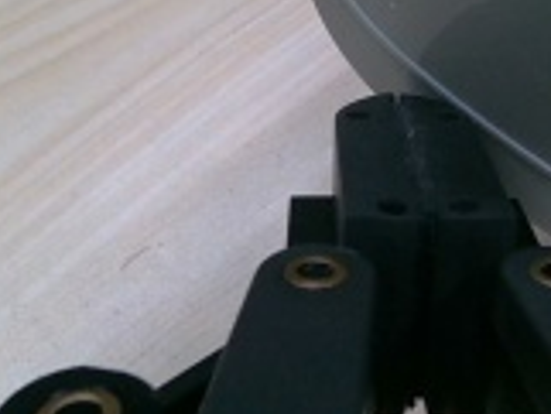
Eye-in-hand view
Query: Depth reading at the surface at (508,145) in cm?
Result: 9.9
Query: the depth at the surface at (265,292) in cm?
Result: 7.4
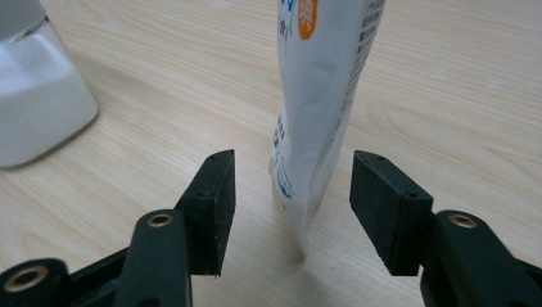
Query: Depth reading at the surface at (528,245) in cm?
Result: 14.4
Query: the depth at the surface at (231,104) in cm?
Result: 20.7
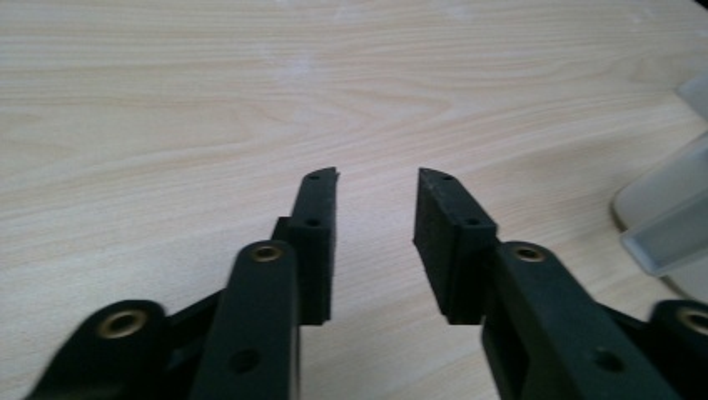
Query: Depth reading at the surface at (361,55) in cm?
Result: 23.3
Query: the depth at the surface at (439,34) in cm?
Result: 27.4
